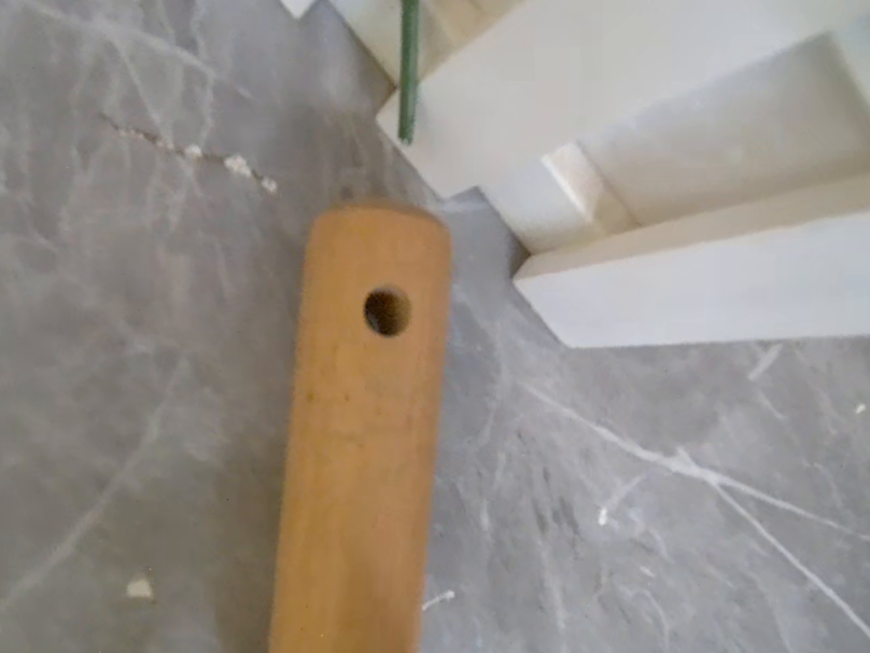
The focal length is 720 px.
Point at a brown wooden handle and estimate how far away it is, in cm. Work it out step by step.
Location: (374, 301)
Endpoints: (284, 490), (429, 503)
Apparent span = √((429 - 284)² + (503 - 490)²) = 146 px
Real span ≈ 2.2 cm
Depth = focal length × real span / apparent span = 720 × 2.2 / 146 = 10.8 cm
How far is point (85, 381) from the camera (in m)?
0.11
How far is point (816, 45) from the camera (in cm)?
7.4
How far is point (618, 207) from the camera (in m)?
0.12
